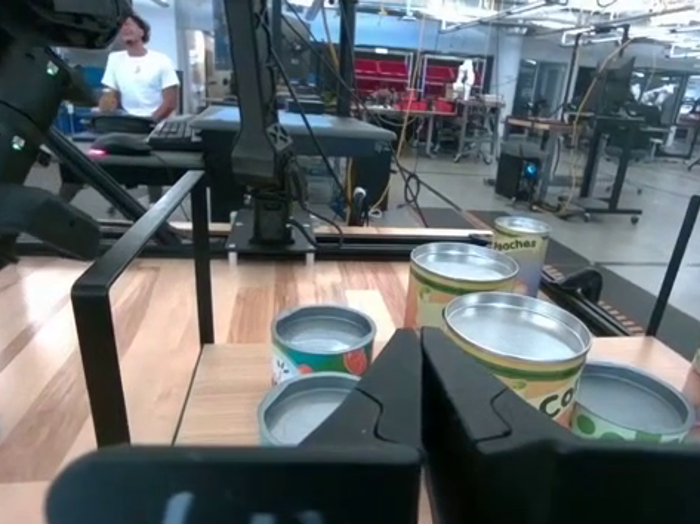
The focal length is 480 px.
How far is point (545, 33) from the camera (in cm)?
428.4
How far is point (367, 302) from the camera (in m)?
0.589
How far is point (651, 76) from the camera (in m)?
4.260
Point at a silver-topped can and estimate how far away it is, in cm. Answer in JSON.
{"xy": [456, 268], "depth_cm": 31.7}
